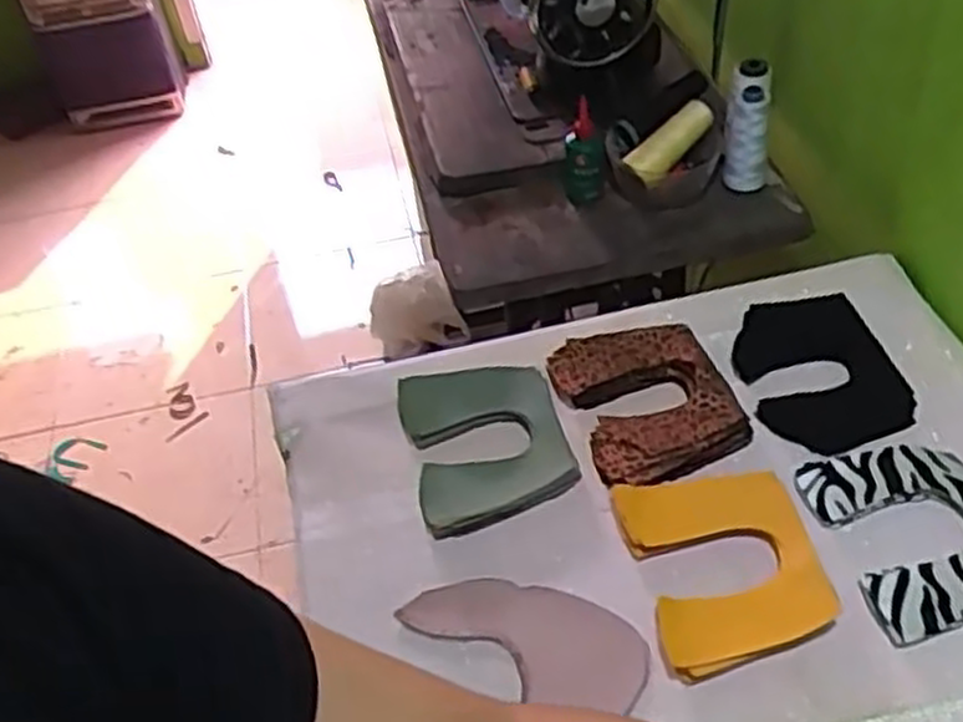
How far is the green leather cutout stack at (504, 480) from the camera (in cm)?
80.5
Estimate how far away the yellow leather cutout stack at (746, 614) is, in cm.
68.9
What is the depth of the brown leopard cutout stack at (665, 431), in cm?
81.3
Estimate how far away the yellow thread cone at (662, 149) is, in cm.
101.7
